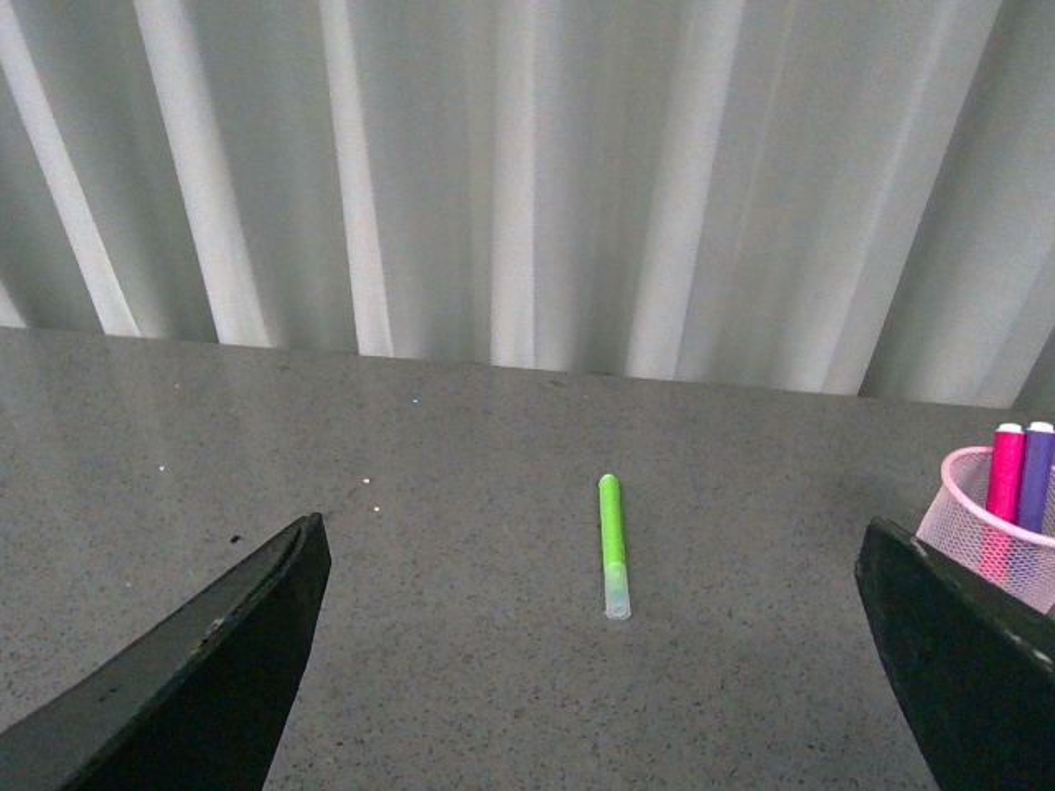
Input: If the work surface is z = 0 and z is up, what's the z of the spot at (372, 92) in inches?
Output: 10.5 in
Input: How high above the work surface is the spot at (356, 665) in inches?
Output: 0.0 in
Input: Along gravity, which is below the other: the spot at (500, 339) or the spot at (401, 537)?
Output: the spot at (401, 537)
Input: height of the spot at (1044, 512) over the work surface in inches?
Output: 2.8 in
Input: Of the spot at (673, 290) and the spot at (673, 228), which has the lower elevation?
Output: the spot at (673, 290)
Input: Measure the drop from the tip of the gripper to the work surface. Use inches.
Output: 10.3 in
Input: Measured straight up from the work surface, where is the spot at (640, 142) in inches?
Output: 9.2 in
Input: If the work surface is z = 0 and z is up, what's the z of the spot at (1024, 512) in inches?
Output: 2.7 in
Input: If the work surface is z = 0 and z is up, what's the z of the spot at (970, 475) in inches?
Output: 3.0 in
